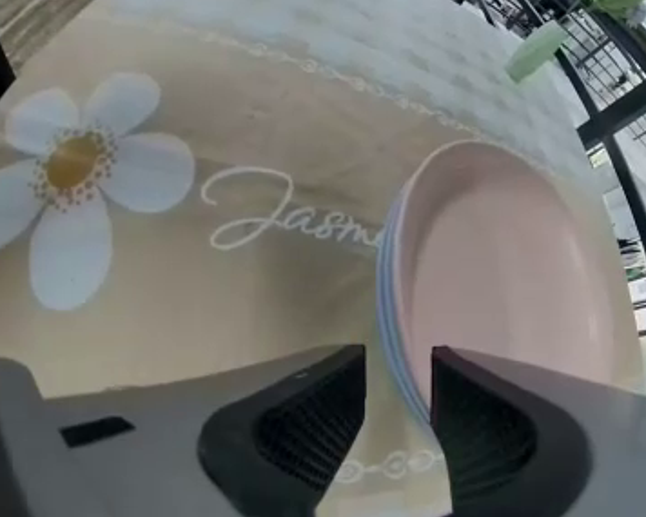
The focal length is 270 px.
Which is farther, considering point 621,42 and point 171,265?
point 621,42

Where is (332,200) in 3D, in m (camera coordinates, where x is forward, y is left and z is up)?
(0.199, -0.006, 0.042)

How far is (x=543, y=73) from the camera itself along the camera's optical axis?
415 millimetres

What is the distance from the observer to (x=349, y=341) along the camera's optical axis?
175 mm

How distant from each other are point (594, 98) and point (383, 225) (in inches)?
29.62

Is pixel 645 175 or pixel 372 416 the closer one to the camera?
pixel 372 416

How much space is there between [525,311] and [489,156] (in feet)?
0.479

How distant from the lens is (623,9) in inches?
5.55

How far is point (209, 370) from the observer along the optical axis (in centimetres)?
15.5

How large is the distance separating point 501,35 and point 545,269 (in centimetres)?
59.7

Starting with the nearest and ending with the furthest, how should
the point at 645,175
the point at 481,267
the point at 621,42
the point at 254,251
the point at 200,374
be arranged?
the point at 200,374 < the point at 254,251 < the point at 481,267 < the point at 621,42 < the point at 645,175

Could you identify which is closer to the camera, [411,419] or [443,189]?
[411,419]

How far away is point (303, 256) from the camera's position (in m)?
0.184

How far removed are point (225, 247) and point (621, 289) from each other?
524 millimetres

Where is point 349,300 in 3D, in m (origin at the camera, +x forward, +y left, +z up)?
(0.183, -0.017, -0.028)

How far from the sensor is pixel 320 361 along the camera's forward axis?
0.098m

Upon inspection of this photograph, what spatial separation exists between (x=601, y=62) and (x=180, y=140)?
518.6cm

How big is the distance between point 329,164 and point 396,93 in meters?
0.129

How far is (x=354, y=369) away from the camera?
0.337ft

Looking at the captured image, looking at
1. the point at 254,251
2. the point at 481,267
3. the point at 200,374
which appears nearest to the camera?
the point at 200,374

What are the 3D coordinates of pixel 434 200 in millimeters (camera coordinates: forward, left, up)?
(194, -84, 44)

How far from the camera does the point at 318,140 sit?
210mm

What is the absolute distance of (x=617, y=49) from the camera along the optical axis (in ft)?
5.714
